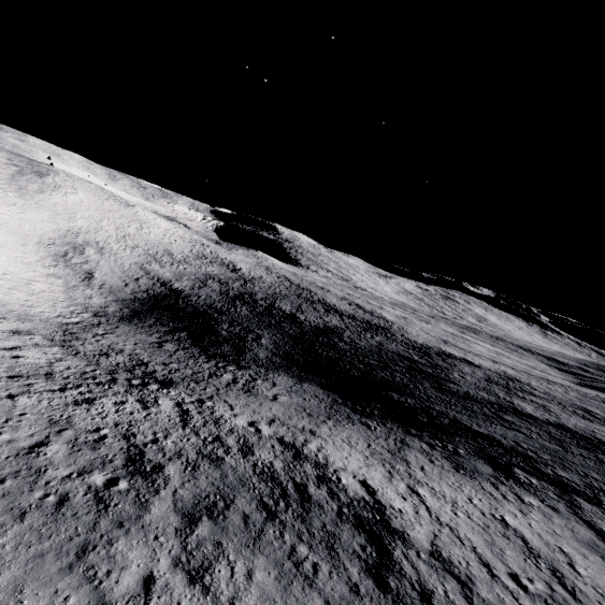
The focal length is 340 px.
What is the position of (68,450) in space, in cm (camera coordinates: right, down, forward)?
(-916, 582, 1323)

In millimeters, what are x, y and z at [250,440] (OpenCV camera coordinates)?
(-2958, 7897, 19573)

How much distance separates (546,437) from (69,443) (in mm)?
38306

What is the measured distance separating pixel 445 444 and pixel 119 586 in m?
24.4

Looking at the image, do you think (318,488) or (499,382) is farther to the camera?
(499,382)

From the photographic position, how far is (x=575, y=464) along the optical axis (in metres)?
27.7

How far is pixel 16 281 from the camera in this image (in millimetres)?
44178

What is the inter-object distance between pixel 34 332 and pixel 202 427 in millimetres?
22477

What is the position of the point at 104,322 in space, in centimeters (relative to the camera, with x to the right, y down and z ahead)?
(-2578, 274, 4428)

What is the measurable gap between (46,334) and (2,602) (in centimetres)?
3072

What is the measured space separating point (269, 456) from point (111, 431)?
7777 mm

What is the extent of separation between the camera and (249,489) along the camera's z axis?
14.1 meters

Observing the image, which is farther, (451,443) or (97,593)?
(451,443)

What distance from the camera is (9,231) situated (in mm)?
56223

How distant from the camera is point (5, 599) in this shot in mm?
7039

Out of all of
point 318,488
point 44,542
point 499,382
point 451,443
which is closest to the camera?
point 44,542

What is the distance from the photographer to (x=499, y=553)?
14041 millimetres

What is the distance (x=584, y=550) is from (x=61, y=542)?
2102 cm

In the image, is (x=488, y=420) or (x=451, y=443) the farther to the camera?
(x=488, y=420)

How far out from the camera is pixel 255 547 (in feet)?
35.4

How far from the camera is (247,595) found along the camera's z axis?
8.93m

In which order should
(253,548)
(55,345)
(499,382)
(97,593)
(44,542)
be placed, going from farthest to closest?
(499,382) → (55,345) → (253,548) → (44,542) → (97,593)

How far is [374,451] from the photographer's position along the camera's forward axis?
22335mm
